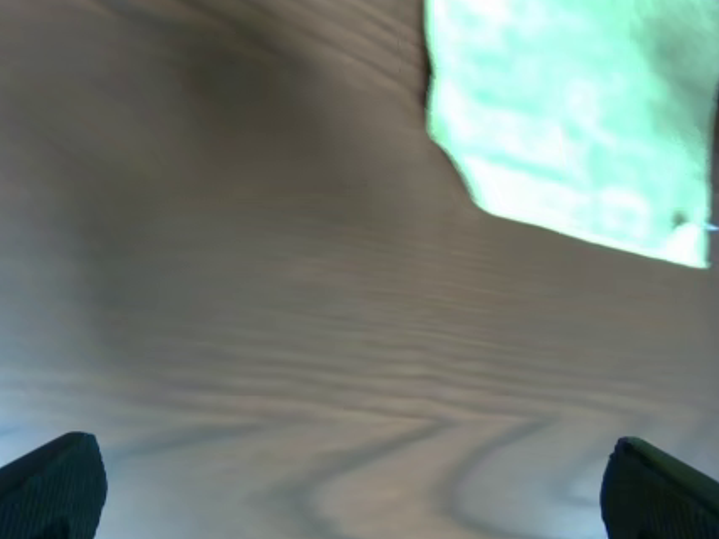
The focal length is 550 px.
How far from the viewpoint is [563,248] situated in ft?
1.24

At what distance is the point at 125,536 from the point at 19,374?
8.3 cm

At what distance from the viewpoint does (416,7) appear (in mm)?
327

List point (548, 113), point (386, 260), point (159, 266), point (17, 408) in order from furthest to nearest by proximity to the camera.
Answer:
1. point (548, 113)
2. point (386, 260)
3. point (159, 266)
4. point (17, 408)

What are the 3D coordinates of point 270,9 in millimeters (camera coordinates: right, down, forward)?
(-46, -134, 280)

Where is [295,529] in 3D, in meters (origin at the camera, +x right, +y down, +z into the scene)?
(-0.032, 0.130, 0.272)

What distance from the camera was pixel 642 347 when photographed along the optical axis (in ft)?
1.36

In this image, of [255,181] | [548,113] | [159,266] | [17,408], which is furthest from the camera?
[548,113]

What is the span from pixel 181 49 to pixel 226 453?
19.2 cm

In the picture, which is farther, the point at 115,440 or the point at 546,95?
the point at 546,95

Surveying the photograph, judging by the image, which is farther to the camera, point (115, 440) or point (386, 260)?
point (386, 260)

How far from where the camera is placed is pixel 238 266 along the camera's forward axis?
0.867ft

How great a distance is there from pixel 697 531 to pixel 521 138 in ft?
1.05

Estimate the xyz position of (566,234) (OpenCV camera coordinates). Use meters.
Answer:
(0.143, -0.024, 0.381)

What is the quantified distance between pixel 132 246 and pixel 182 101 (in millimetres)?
73

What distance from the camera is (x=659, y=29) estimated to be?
0.43 meters

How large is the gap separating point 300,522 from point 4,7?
0.881 feet

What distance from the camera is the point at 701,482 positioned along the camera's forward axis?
2.97 inches

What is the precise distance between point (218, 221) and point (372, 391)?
12.2 centimetres

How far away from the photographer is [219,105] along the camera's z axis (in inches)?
10.40

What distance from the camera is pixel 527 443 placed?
0.35 metres

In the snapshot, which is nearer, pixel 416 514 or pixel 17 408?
pixel 17 408

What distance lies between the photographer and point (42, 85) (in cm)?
22.6
